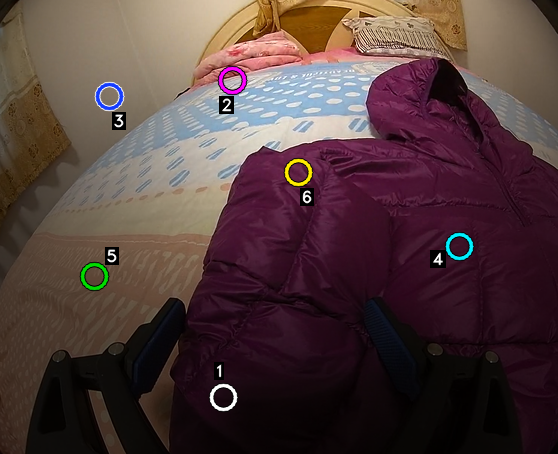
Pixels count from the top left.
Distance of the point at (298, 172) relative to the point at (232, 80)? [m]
0.963 m.
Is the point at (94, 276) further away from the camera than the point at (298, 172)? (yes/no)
Yes.
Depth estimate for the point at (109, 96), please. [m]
1.190 m.
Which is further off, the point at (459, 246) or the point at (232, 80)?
The point at (232, 80).
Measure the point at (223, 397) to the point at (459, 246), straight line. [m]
0.142 m.
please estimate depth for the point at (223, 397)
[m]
0.068 m.
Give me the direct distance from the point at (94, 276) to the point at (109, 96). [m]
1.806 m.
